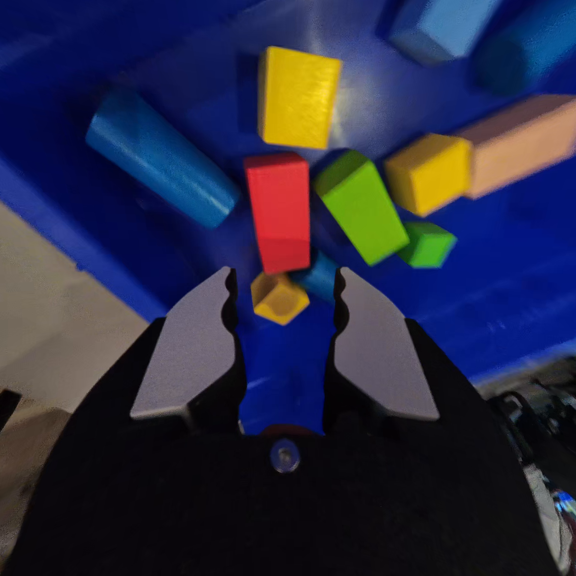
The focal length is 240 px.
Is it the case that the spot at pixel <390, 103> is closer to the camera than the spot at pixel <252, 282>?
Yes
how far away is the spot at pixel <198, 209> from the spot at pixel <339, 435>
Around 11.4 cm.
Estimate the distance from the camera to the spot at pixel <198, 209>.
12.2 cm, roughly.
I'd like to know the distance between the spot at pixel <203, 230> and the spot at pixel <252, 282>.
Best guess: 5.5 cm.
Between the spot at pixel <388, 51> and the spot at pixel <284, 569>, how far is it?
~18.6 cm
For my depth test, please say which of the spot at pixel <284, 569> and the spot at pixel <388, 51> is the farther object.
The spot at pixel <388, 51>.
